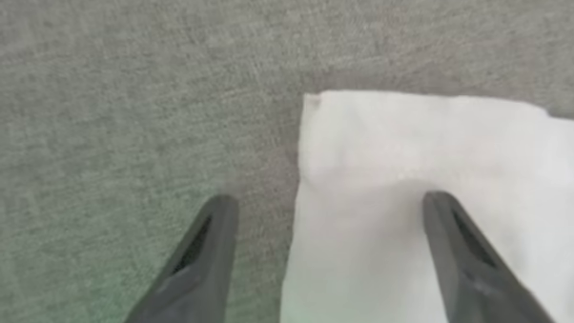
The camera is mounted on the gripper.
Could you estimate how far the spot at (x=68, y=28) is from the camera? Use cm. 14.5 centimetres.
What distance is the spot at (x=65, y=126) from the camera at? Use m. 0.143 metres.
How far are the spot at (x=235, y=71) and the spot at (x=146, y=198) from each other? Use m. 0.045 metres.
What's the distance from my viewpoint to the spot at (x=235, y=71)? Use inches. 5.8 inches.
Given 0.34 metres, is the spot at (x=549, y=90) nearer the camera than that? Yes.
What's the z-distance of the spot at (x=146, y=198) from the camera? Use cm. 14.1 centimetres.
